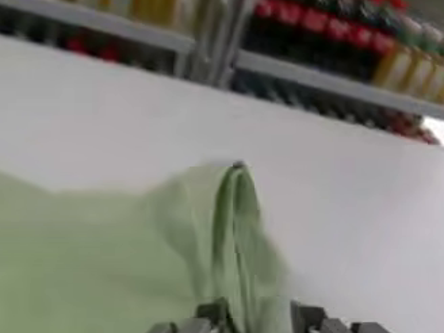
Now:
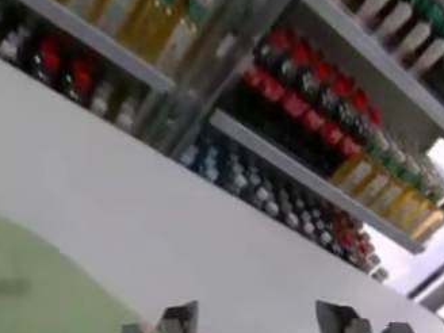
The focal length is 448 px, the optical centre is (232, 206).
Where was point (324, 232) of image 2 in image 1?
hidden
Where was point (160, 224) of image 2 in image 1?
[217, 136]
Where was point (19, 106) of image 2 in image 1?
[70, 76]
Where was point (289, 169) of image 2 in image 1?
[328, 86]
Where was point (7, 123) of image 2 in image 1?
[66, 90]
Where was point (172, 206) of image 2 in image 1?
[223, 122]
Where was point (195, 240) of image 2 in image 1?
[252, 143]
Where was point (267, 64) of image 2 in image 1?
out of view
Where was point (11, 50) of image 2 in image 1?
hidden
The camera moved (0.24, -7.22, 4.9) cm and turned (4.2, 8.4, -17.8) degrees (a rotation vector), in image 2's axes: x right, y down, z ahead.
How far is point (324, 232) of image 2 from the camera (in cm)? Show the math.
In image 1: hidden, so can't triangulate
Estimated depth ≈ 142.9 cm
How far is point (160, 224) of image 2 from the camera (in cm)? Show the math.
In image 1: (217, 136)
Lens distortion: small
Corrected for the turn = (217, 136) rotated by (-4.2, -8.4, 17.8) degrees = (169, 157)
Shift in y = 157 - 224 = -67 px
Pixels from centre = 157 - 206 = -49 px
Depth = (focal length × move down - pixels from centre × move ahead) / shift = (448 × (-7.22) - (-49) × 4.9) / (-67) = (-3234.56 - (-240.1)) / (-67) = -2994.46 / (-67) = 44.7 cm
